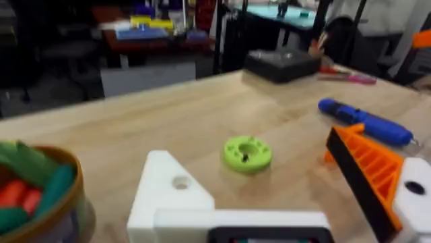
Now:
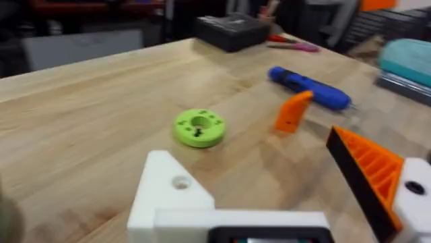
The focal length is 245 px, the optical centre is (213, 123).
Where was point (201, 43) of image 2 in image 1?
[250, 75]
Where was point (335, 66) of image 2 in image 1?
[393, 99]
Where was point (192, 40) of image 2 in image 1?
[241, 73]
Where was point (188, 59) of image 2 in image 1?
[237, 90]
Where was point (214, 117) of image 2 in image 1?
[261, 145]
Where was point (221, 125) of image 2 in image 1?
[268, 152]
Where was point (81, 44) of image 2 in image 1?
[144, 75]
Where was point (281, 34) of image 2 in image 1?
[333, 67]
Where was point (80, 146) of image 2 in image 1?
[140, 164]
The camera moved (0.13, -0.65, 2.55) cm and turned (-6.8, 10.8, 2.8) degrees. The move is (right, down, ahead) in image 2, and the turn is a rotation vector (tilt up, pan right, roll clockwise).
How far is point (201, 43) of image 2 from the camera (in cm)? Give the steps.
In image 1: (250, 75)
Lens distortion: small
Corrected for the turn = (250, 75) rotated by (6.8, -10.8, -2.8) degrees = (201, 44)
Parallax in y = 44 - 43 = 1 px, too small to triangulate
Depth ≈ 77.5 cm
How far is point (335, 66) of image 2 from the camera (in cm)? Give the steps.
In image 1: (393, 99)
Lens distortion: small
Corrected for the turn = (393, 99) rotated by (6.8, -10.8, -2.8) degrees = (331, 66)
Parallax in x = 331 - 335 = -4 px, too small to triangulate
Depth ≈ 78.4 cm
